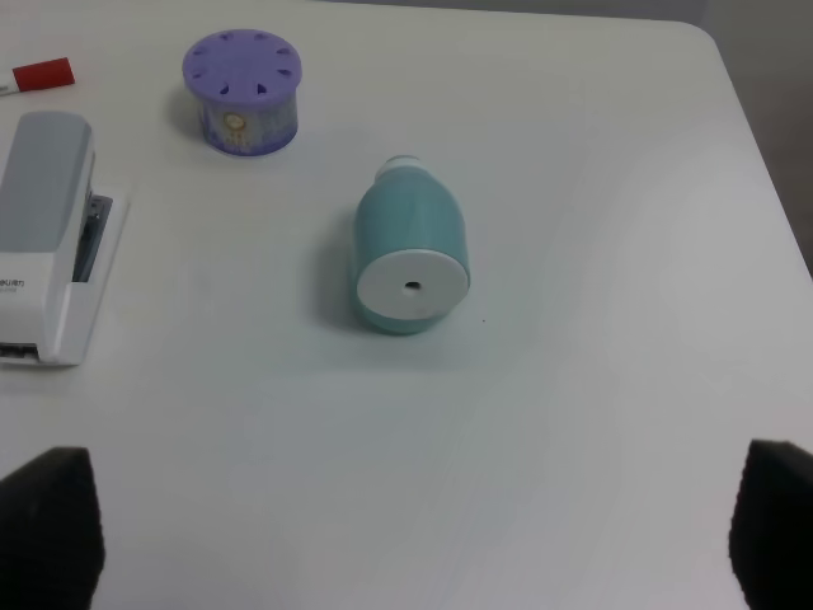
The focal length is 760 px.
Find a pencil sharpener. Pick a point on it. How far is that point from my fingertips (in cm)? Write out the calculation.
Where the fingertips would meet: at (433, 506), depth ≈ 12.0 cm
Pencil sharpener: at (409, 249), depth ≈ 37.1 cm
Ahead = object depth − fingertip depth = 37.1 − 12.0 = 25.1 cm
Right of the fingertips ≈ -0.2 cm
Down from the fingertips ≈ -6.0 cm
Straight-line distance = √(ahead² + right² + down²) = √(25.1² + (-0.2)² + (-6.0)²) = 25.8 cm
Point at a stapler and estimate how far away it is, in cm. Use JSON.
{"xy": [50, 237], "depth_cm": 39.0}
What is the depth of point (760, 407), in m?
0.432
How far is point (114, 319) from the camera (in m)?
0.438
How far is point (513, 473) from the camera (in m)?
0.397
